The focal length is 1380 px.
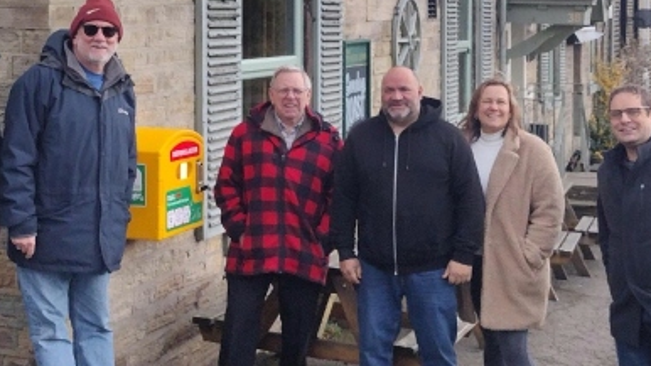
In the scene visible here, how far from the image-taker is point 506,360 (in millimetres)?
6463

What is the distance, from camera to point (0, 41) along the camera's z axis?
20.2 feet

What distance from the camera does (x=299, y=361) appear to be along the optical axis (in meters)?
6.92

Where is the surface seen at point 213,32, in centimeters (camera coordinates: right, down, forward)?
(-64, -85, 785)

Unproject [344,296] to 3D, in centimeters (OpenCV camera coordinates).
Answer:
(9, 56, 694)

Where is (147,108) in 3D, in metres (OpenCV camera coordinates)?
(-0.92, -0.38, 7.10)

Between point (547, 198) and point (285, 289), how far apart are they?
53.0 inches

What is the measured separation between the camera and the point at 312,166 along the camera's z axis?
661cm

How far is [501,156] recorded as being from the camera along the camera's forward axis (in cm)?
642

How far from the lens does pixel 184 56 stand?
24.9 feet

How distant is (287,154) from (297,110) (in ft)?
0.70

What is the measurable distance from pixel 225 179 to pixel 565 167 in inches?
611

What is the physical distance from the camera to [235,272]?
6.62m

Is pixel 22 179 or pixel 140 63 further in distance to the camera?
pixel 140 63

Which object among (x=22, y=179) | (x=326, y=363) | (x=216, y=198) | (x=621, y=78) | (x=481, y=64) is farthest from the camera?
(x=621, y=78)

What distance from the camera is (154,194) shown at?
21.1ft

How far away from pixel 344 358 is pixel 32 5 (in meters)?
2.45

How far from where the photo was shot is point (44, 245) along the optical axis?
560cm

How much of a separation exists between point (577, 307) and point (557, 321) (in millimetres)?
706

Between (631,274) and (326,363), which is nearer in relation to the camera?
(631,274)

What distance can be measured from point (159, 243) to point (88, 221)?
1564 mm

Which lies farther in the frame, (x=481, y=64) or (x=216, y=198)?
(x=481, y=64)

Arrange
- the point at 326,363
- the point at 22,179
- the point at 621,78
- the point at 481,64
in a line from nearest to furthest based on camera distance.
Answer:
the point at 22,179 < the point at 326,363 < the point at 481,64 < the point at 621,78
